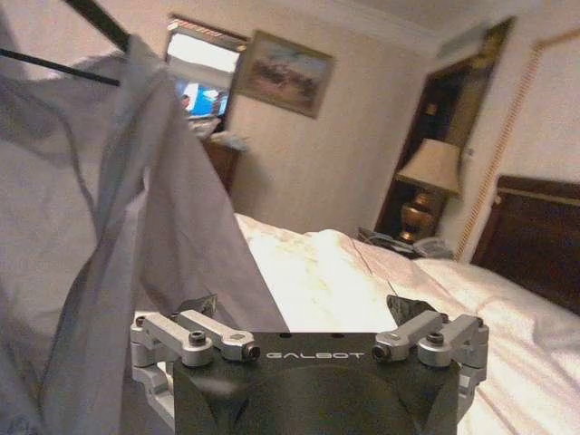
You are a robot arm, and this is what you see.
**Question:** Next: pixel [560, 99] or pixel [185, 49], which is closer to the camera?
**Answer:** Pixel [560, 99]

**Question:** How far off is pixel [377, 287] from whoever took this picture (feet)?
**Answer:** 3.3 feet

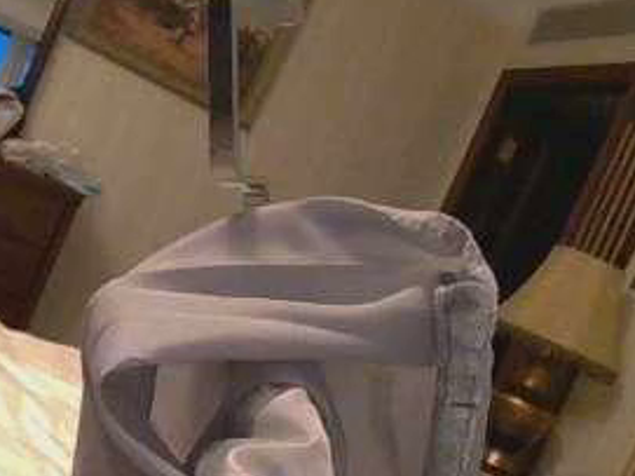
**Question:** Next: pixel [619, 238] or pixel [345, 172], which is closer to the camera?
**Answer:** Pixel [619, 238]

**Question:** How far off is pixel [12, 146] from whoever took this picture (feet)?
**Answer:** 9.9 feet

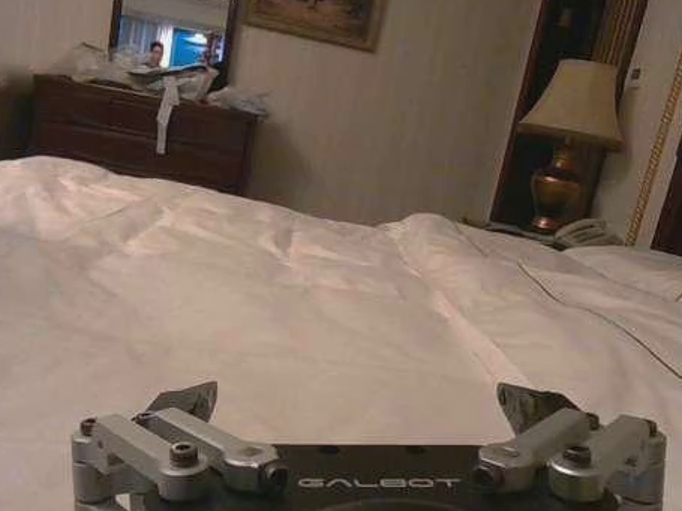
**Question:** Next: pixel [234, 131] or pixel [616, 366], which is closer to the camera?
**Answer:** Pixel [616, 366]

**Question:** How far off is pixel [573, 95] from whoever took this picture (feet)?
**Answer:** 7.8 feet

